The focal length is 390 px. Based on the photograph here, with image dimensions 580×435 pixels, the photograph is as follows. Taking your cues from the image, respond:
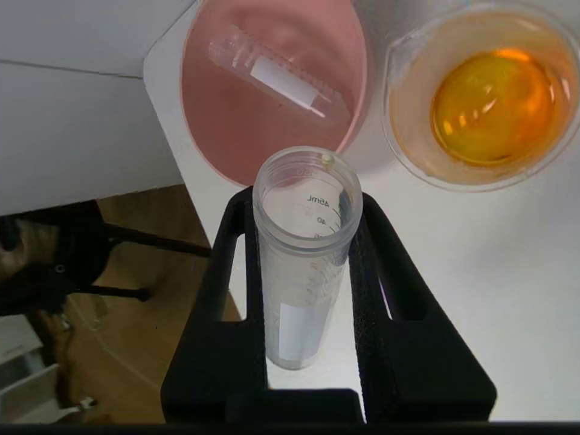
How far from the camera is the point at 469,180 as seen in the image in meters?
0.273

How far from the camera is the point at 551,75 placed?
0.242 meters

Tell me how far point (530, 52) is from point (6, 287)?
3.426 feet

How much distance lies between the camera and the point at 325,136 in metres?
0.311

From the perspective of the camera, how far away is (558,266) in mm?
262

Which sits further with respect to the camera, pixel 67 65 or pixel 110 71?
pixel 110 71

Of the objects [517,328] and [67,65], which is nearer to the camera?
[517,328]

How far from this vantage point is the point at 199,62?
0.294m

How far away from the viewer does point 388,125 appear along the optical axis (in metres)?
0.302

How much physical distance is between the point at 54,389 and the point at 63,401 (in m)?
0.110

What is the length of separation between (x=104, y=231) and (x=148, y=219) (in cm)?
62.9

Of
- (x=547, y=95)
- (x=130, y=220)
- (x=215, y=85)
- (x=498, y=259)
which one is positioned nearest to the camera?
(x=547, y=95)

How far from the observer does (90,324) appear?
6.753ft

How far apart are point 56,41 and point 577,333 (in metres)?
0.457

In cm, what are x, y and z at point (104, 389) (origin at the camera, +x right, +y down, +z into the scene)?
(-103.5, 95.8, 211.0)

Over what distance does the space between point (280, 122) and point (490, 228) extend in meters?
0.181

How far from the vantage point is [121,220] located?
68.94 inches

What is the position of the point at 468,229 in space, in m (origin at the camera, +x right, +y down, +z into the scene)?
(0.128, 0.009, 0.286)

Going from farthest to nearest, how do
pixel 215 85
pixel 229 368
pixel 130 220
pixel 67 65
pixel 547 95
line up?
pixel 130 220
pixel 67 65
pixel 215 85
pixel 547 95
pixel 229 368

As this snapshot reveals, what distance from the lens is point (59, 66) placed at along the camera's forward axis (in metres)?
0.355

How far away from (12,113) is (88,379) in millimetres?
2248

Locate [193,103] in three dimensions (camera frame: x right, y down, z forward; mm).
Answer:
(-76, -89, 301)

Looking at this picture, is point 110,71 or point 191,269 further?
point 191,269
